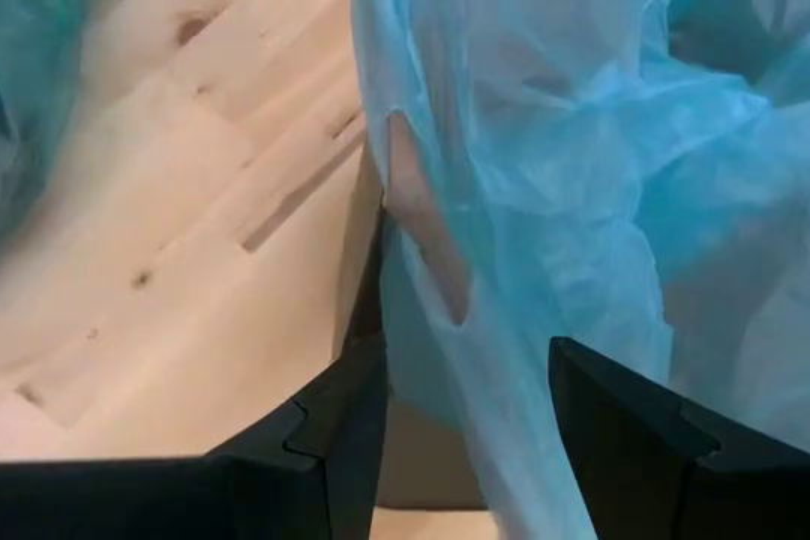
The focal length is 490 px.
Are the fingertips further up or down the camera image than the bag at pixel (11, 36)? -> Down
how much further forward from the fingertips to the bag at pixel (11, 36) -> Approximately 18.4 cm
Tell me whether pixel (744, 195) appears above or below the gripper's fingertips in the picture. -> Above
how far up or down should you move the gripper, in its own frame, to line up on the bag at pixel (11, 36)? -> Up 8.7 cm
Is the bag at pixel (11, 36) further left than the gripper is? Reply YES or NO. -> YES
